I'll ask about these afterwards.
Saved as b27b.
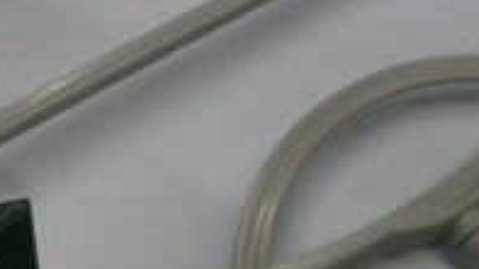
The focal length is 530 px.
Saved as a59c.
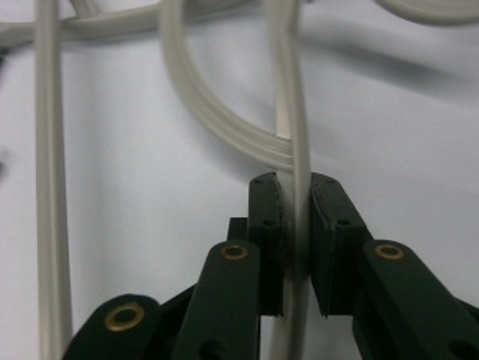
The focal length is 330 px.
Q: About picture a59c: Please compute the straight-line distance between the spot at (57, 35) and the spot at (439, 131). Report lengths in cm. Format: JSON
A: {"result_cm": 17.1}
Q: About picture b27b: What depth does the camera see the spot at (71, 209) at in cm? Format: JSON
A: {"result_cm": 16.4}
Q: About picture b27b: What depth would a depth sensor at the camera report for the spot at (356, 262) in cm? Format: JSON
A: {"result_cm": 14.3}
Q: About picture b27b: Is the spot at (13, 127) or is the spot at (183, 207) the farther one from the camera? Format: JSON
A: {"result": "spot at (13, 127)"}
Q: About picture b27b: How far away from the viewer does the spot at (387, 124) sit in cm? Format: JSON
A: {"result_cm": 16.8}
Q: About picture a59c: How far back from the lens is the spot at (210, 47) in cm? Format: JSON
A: {"result_cm": 14.5}
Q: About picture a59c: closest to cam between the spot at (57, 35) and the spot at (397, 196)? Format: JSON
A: {"result": "spot at (397, 196)"}
